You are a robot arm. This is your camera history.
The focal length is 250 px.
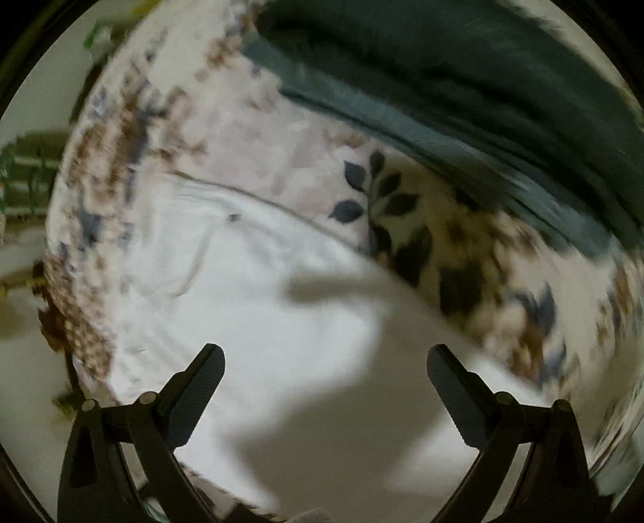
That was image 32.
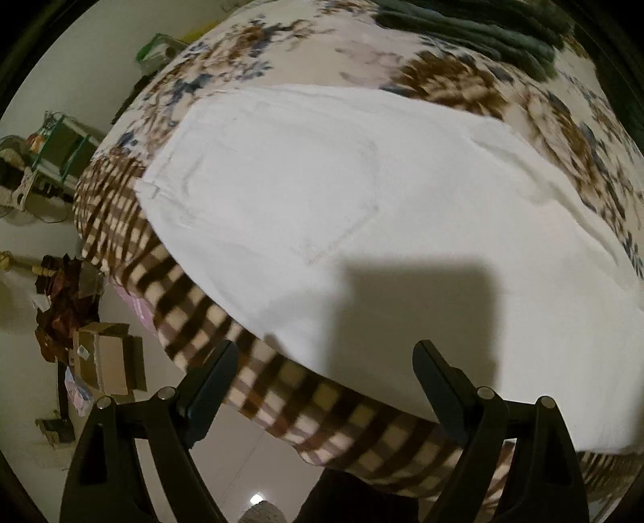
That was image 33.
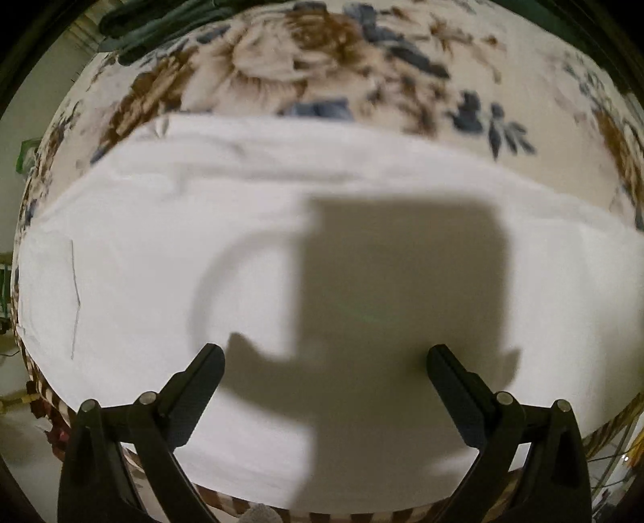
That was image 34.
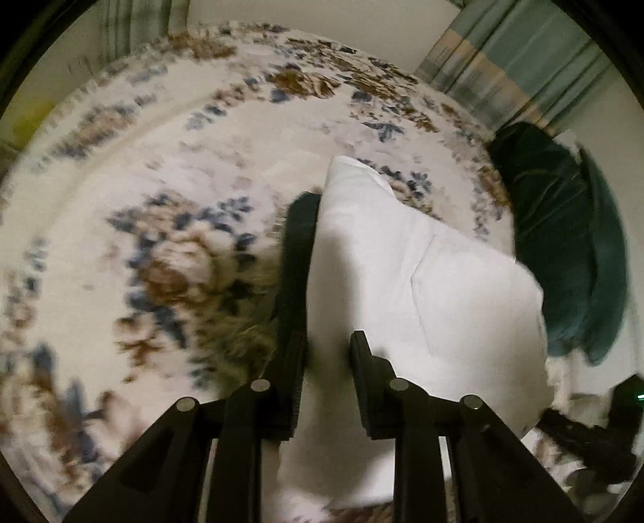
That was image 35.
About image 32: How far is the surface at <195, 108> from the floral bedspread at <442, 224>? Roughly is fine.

Looks like 243 millimeters.

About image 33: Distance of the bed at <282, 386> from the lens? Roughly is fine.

About 163 millimeters.

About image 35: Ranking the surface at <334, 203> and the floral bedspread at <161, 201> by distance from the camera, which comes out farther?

It would be the floral bedspread at <161, 201>.

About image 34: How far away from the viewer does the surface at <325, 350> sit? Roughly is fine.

Its depth is about 108 millimeters.

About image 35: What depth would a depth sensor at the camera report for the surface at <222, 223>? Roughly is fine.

About 264 millimeters.

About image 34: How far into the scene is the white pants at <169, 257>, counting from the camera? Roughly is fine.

Maybe 121 millimeters.

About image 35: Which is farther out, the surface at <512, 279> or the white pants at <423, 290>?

Farther: the surface at <512, 279>

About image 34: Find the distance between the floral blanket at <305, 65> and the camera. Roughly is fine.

The floral blanket at <305, 65> sits about 130 millimeters away.

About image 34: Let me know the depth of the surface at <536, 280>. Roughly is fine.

It's 93 millimeters away.

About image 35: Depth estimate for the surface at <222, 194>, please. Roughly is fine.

Around 276 millimeters.

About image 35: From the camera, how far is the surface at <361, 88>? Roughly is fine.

Roughly 511 millimeters.

